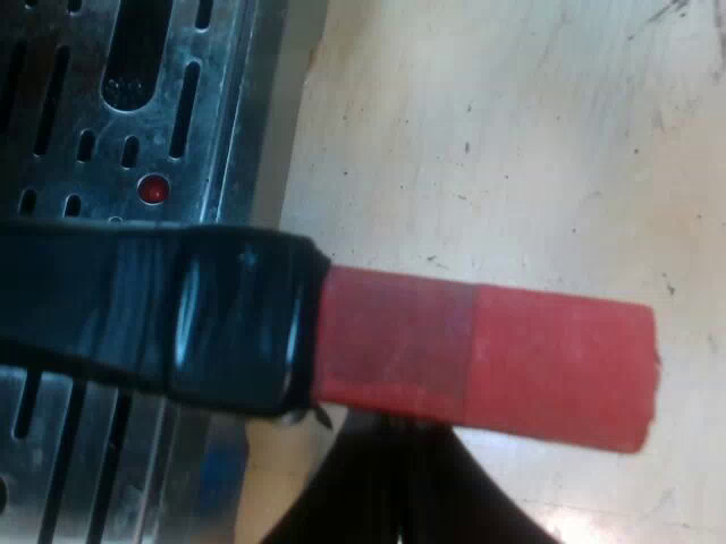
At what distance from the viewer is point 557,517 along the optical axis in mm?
279

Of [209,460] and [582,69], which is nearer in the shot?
[209,460]

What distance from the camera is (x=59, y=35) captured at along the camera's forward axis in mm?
249

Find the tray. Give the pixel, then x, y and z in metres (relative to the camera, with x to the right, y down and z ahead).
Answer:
(114,113), at (-0.091, -0.062, 0.244)

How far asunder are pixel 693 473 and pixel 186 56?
0.26m

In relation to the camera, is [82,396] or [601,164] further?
[601,164]

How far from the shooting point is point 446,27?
1.044 feet

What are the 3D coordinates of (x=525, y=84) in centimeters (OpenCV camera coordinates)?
(7.0, -9.3, 31.4)

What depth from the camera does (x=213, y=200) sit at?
0.786ft

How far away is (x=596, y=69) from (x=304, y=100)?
0.13 m

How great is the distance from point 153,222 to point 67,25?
82 mm

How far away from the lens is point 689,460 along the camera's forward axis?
11.18 inches

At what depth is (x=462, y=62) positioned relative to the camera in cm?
31.5

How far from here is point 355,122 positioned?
1.012 ft

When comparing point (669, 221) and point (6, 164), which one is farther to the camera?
point (669, 221)

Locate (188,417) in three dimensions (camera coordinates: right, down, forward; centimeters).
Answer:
(-6.1, 4.3, 23.1)

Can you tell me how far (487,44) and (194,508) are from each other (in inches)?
9.17

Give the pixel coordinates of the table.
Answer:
(511, 136)

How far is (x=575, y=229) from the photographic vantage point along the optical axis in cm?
30.1
